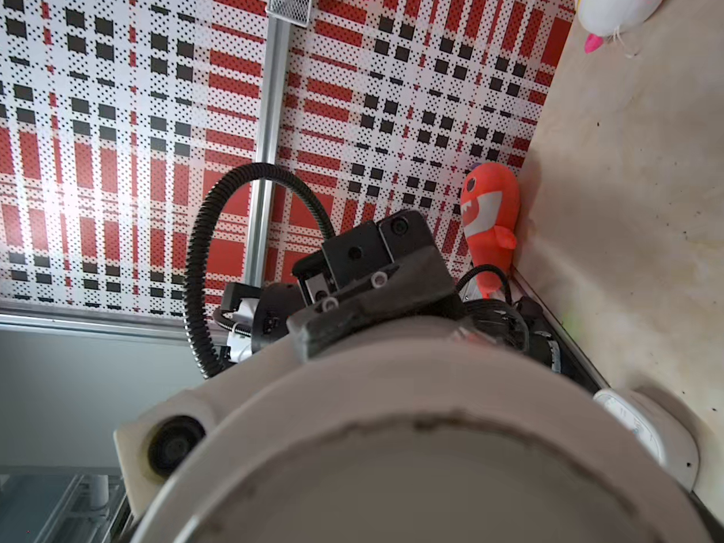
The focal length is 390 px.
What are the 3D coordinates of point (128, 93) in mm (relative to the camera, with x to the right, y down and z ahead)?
(-337, -246, 608)

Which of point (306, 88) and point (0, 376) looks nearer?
point (306, 88)

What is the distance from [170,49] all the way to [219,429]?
0.655 m

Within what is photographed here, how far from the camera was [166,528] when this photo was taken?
0.071m

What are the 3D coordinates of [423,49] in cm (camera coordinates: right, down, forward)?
(9.9, -32.7, 58.0)

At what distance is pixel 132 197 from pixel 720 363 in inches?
30.87

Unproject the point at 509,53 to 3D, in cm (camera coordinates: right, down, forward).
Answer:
(24.3, -33.3, 58.4)

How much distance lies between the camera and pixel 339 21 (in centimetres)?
56.3

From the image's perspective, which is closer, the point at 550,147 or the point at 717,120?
the point at 717,120

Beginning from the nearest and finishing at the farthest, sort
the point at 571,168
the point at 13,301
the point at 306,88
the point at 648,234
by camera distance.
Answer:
the point at 648,234, the point at 571,168, the point at 306,88, the point at 13,301

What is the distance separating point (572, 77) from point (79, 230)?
80.2cm

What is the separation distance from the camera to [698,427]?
0.951 ft

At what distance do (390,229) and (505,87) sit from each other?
0.563m

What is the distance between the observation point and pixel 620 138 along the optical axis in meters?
0.402

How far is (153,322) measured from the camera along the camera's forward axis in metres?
0.779

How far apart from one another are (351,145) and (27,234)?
1.745 ft

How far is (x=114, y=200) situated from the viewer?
0.678 m

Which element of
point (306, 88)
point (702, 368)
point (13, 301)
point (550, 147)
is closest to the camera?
point (702, 368)

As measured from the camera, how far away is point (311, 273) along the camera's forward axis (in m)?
0.191

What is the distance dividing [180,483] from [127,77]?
2.207ft

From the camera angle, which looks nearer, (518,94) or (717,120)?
(717,120)

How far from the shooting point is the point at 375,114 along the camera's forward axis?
0.623 meters

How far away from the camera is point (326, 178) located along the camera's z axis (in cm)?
66.8
